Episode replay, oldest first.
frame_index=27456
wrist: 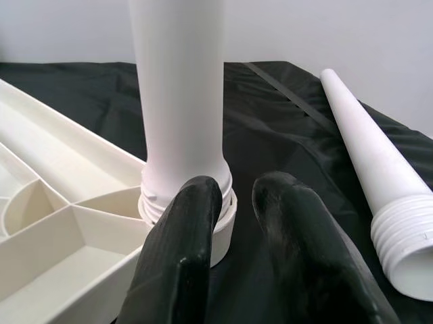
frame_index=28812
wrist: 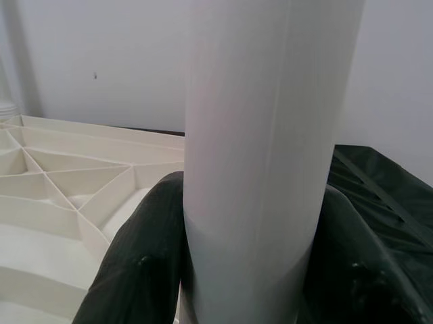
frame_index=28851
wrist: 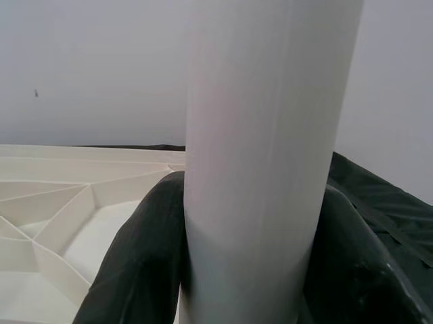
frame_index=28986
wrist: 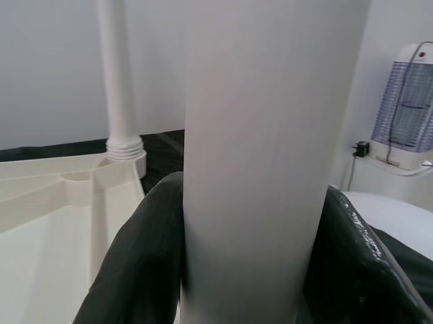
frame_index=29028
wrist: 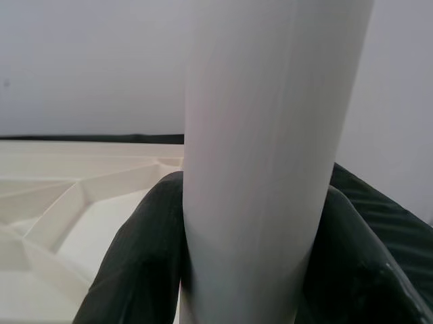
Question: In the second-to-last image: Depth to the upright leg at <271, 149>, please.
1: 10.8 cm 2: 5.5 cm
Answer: 2

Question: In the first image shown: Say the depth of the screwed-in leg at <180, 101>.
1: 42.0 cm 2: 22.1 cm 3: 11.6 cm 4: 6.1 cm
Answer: 3

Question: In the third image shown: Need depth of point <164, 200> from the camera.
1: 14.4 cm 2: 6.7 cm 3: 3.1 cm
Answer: 2

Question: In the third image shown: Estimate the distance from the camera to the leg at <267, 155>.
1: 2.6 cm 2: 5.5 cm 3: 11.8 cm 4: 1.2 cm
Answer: 2

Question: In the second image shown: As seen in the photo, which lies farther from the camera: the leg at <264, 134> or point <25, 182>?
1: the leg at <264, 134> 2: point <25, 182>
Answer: 2

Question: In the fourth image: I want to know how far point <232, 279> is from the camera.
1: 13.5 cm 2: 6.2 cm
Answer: 2

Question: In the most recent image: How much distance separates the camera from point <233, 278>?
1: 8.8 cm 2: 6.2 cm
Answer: 2

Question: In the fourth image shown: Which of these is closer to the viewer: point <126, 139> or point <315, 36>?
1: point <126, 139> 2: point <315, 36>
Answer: 2

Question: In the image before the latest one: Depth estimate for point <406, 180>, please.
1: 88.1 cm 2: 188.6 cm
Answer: 1

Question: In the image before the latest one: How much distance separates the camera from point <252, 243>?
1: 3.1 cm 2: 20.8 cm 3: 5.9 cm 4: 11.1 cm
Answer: 3

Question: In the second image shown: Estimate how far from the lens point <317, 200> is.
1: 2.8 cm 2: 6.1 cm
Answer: 2

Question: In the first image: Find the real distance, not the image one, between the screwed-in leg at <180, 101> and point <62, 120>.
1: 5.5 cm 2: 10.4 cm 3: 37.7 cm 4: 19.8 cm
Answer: 4

